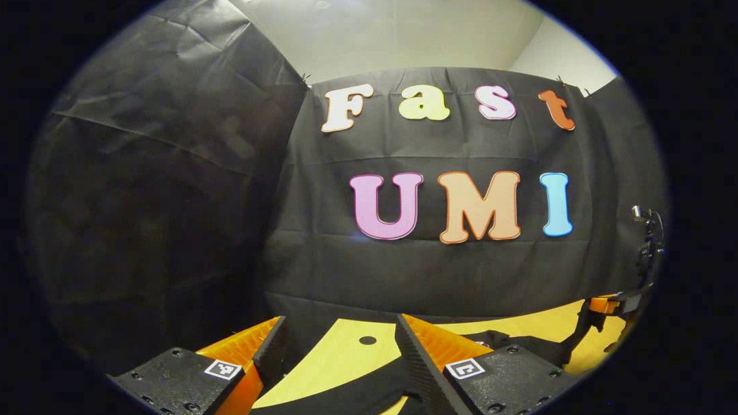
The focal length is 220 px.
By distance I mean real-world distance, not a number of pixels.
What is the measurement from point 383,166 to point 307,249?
1.753 feet

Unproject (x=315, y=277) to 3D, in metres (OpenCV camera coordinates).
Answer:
(-0.233, 0.351, 0.886)

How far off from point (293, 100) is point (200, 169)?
27.87 inches

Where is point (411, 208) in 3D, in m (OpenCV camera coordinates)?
(0.166, 0.004, 0.820)

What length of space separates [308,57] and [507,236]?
2379 mm

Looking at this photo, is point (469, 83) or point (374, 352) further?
point (469, 83)

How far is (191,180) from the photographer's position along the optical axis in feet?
1.30

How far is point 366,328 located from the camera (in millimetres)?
597

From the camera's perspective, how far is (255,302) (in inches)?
32.15

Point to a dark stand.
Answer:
[648,240]

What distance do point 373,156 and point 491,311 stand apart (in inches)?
35.99

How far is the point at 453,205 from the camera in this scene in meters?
0.77

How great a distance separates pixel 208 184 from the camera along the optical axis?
18.45 inches

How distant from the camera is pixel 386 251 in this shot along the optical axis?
825mm

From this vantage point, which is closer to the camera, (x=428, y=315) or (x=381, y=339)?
(x=381, y=339)

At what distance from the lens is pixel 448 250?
0.76 metres

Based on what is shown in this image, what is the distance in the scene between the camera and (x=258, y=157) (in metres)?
0.73

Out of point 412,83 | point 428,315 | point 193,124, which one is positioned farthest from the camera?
point 412,83
